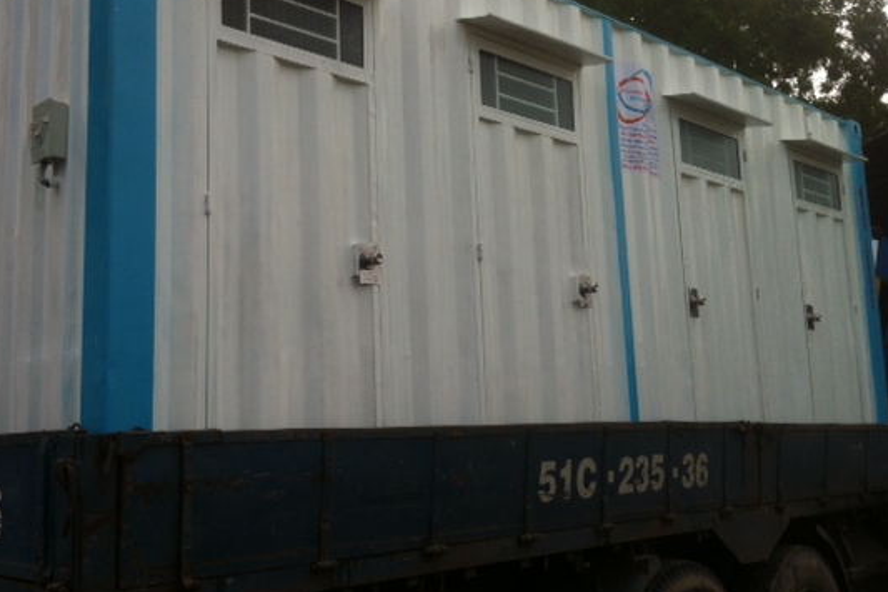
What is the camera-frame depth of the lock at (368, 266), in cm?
425.4
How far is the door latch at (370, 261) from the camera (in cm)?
425.4
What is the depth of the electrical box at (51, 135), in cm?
389.5
